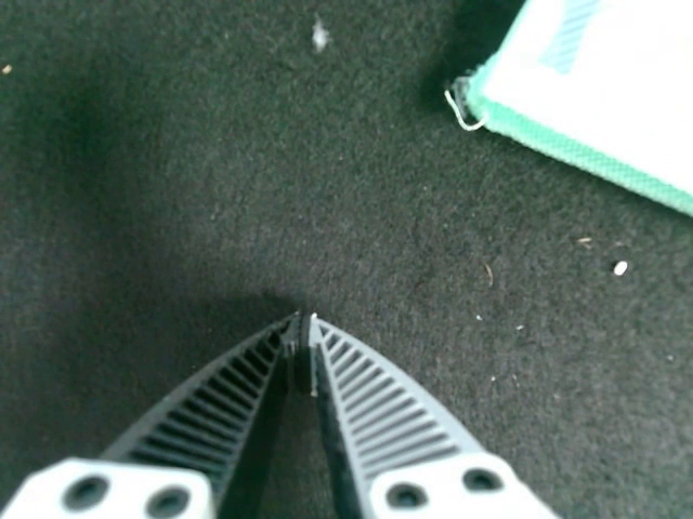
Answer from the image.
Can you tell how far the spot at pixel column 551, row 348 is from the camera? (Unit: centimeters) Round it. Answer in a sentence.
Along the camera's viewing axis, the spot at pixel column 551, row 348 is 14 cm out.
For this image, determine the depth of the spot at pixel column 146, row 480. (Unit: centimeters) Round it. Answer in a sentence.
The distance from the camera to the spot at pixel column 146, row 480 is 7 cm.
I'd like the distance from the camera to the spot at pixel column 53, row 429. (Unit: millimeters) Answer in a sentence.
From where the picture was taken, the spot at pixel column 53, row 429 is about 159 mm away.
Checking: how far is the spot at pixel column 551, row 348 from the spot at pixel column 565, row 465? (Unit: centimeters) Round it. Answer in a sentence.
The real-world distance between the spot at pixel column 551, row 348 and the spot at pixel column 565, row 465 is approximately 3 cm.
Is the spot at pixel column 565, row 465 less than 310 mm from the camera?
yes
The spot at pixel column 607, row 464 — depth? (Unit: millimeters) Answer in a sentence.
From the viewpoint of this photo, the spot at pixel column 607, row 464 is 142 mm away.
